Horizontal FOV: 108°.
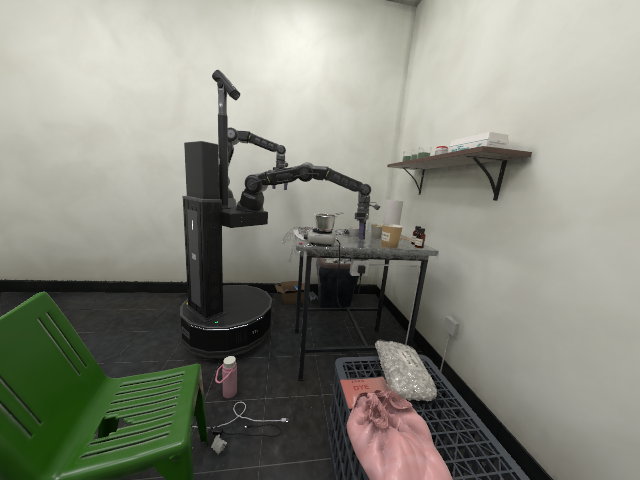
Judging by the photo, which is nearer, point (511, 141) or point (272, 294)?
point (511, 141)

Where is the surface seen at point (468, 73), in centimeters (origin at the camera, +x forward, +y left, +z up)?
(133.7, -86.0, 96.4)

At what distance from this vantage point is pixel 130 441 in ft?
1.930

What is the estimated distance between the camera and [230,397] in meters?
1.169

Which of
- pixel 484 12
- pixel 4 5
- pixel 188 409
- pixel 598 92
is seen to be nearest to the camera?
pixel 188 409

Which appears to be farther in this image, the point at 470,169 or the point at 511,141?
the point at 470,169

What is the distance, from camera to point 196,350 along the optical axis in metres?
1.368

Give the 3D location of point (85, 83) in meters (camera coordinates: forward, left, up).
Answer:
(1.727, 1.753, 1.170)

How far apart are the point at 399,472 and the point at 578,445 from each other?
2.497ft

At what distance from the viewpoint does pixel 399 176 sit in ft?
6.869

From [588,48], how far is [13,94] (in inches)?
130.21

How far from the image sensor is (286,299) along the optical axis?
6.914ft

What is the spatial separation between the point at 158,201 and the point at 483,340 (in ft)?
8.211

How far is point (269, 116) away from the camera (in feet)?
6.420

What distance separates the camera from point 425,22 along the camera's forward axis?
1.790m

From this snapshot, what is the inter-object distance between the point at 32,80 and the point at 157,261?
5.069 ft

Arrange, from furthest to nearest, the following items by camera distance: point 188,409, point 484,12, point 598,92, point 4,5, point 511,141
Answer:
point 4,5
point 484,12
point 511,141
point 598,92
point 188,409

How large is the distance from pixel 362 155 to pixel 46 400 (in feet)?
7.336

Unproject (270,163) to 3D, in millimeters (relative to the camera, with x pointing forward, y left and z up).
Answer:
(2044, 438, 677)

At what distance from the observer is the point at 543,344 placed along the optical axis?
0.900 metres

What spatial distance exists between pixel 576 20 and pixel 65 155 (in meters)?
3.090

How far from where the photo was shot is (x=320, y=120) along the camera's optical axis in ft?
6.634

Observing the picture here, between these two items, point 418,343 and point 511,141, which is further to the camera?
point 418,343
